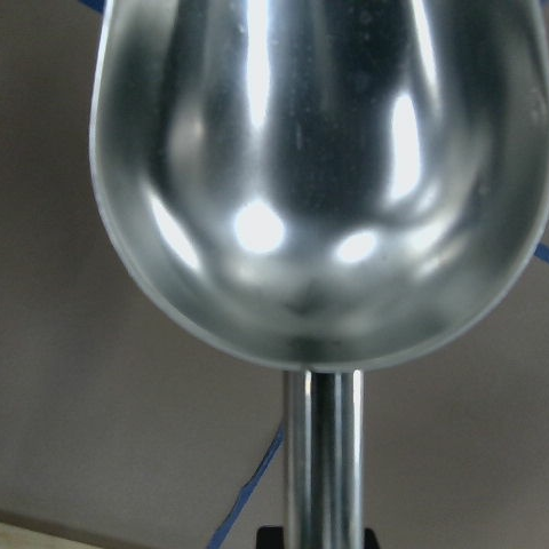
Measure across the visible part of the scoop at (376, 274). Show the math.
Real size ~ 8.9 cm
Endpoints: (132, 274), (517, 274)
Apparent size = 517 - 132 = 385 px
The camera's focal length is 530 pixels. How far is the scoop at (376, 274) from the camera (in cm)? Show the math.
Distance = focal length * real size / apparent size = 530 * 8.9 / 385 = 12.3 cm
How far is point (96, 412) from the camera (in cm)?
35.6
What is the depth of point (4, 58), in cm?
27.8
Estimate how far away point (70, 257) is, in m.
0.319
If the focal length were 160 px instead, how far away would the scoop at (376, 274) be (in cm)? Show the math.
Distance = focal length * real size / apparent size = 160 * 8.9 / 385 = 3.7 cm
